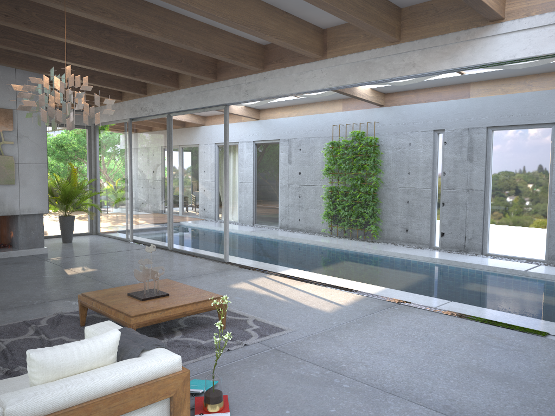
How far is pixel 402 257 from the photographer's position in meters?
9.49

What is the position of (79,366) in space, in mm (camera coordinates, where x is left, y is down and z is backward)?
(1063, 854, -2580)

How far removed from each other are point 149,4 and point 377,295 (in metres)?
4.65

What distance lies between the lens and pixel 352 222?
11.3 m

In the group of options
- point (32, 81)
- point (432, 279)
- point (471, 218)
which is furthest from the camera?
point (471, 218)

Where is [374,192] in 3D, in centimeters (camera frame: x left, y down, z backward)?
(-220, -35, -1093)

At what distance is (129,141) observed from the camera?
10583 millimetres

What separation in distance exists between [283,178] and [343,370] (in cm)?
952

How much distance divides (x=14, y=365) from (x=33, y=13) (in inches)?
175

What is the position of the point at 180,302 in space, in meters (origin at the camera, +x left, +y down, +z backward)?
(0.92, 0.90, -4.56)

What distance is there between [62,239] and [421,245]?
780cm

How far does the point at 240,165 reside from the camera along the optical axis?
14.4 m

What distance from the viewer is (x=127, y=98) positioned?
10.4 meters

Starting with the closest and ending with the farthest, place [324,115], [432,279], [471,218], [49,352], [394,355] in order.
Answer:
[49,352] < [394,355] < [432,279] < [471,218] < [324,115]

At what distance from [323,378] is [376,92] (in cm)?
814

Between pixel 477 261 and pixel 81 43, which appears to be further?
pixel 477 261

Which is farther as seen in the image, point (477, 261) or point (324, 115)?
point (324, 115)

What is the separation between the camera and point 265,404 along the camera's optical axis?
330 centimetres

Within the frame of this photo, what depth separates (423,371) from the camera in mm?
3881

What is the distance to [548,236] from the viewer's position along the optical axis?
28.0 ft

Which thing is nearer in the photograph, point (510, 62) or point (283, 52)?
point (510, 62)

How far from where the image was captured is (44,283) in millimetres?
6803

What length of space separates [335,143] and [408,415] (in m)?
8.84
